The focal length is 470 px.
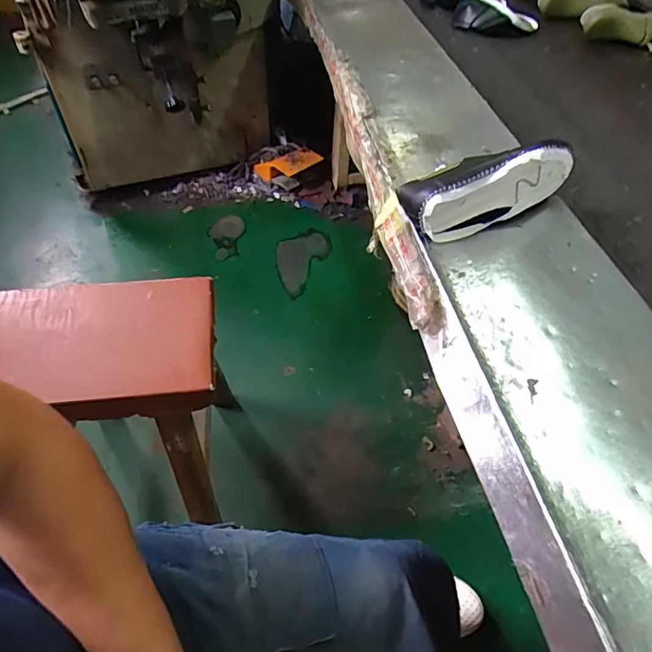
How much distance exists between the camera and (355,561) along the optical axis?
512 millimetres

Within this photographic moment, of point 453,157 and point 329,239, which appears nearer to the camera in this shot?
point 453,157

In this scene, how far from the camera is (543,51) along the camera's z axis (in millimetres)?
1183

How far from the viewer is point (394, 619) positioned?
0.48m

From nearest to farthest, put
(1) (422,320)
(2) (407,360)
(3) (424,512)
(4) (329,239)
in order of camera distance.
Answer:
(1) (422,320), (3) (424,512), (2) (407,360), (4) (329,239)

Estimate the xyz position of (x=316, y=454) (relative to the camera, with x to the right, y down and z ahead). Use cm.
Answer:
(-2.3, 31.8, 117.5)

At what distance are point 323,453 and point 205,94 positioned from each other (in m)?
1.38

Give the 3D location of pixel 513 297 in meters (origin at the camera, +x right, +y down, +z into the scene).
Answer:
(0.213, -0.032, 0.537)

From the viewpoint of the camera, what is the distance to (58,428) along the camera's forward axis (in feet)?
1.17

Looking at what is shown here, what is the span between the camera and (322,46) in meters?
1.09

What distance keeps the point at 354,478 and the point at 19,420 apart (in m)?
0.90

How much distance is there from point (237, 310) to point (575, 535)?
122.0cm

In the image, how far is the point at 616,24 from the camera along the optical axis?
3.859 feet

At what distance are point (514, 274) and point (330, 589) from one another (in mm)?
407

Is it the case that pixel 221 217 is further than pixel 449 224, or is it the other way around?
pixel 221 217

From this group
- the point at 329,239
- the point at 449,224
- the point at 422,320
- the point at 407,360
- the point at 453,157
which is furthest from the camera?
the point at 329,239

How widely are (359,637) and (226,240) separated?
57.49 inches

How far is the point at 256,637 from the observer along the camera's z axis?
0.45 m

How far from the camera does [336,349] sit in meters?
1.37

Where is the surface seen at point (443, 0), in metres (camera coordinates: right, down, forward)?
(0.328, -0.910, 1.325)

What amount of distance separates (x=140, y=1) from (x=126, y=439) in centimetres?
114.9

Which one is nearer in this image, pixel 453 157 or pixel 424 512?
pixel 453 157

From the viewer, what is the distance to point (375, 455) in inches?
44.48
